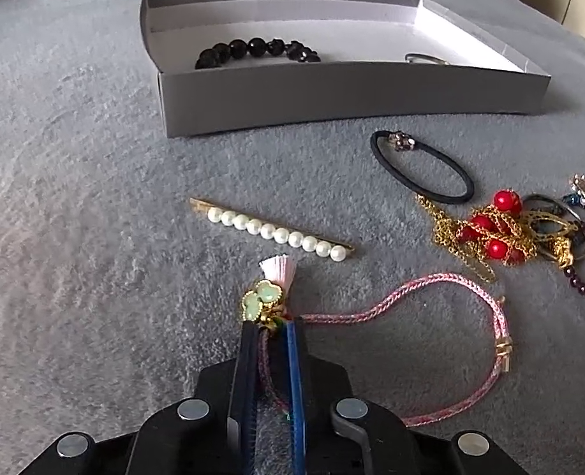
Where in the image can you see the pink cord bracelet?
(434, 300)

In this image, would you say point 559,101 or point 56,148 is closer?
point 56,148

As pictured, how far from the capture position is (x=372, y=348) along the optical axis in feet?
0.40

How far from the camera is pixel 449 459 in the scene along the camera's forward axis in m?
0.06

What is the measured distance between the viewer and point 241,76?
171mm

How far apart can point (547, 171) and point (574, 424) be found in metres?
0.17

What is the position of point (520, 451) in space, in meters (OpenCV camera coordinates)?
(0.074, 0.068, 0.097)

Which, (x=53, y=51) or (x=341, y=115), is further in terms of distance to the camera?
(x=53, y=51)

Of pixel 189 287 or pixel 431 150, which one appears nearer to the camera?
pixel 189 287

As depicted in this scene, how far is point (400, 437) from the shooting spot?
2.63 inches

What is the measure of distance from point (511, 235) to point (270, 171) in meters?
0.11

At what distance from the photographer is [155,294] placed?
0.416 feet

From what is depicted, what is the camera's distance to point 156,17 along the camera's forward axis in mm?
286

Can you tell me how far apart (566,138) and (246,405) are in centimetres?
31.3

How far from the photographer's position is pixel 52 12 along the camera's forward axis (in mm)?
355

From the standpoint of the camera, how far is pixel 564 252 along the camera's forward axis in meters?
0.15

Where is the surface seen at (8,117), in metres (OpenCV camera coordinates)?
(-0.180, -0.077, 0.194)

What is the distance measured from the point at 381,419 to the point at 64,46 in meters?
0.36
